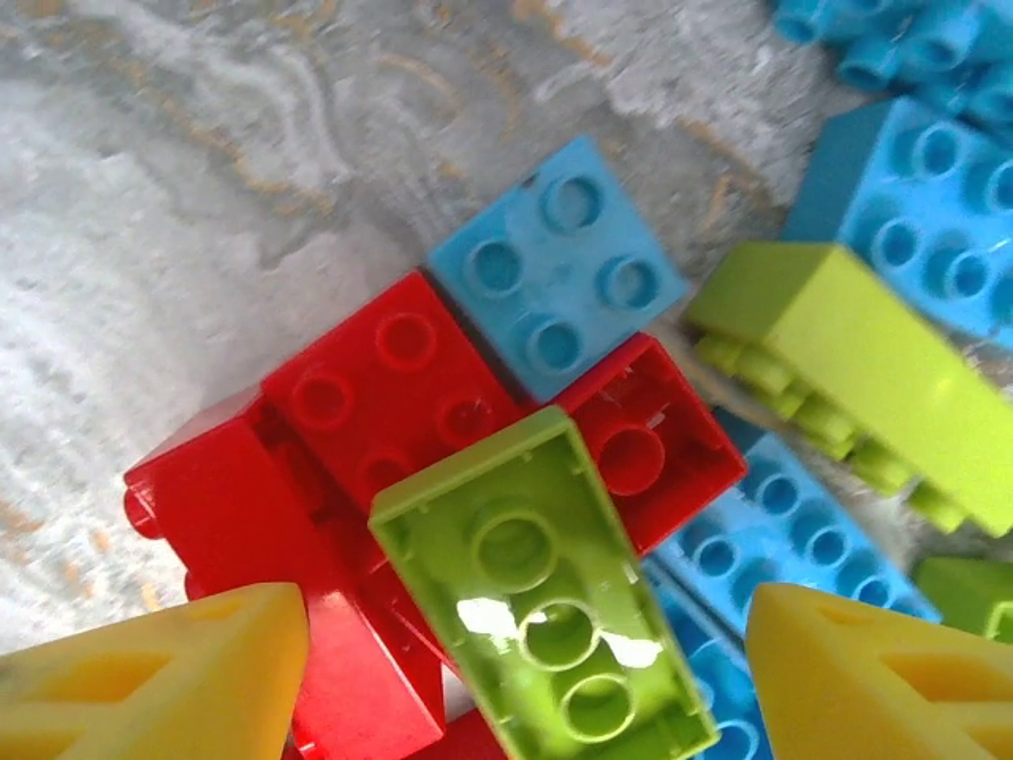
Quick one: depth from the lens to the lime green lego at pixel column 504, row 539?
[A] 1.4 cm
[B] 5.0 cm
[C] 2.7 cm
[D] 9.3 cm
[D] 9.3 cm

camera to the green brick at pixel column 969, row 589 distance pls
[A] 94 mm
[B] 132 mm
[B] 132 mm

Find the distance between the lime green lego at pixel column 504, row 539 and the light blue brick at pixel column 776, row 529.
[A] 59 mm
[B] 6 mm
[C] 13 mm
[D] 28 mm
[A] 59 mm

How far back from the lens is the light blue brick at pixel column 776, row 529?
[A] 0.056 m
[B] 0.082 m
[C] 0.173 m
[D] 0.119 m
[D] 0.119 m

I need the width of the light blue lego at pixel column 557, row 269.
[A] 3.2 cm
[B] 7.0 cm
[A] 3.2 cm

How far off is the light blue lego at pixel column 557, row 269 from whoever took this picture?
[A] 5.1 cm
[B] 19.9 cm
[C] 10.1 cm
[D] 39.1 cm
[C] 10.1 cm

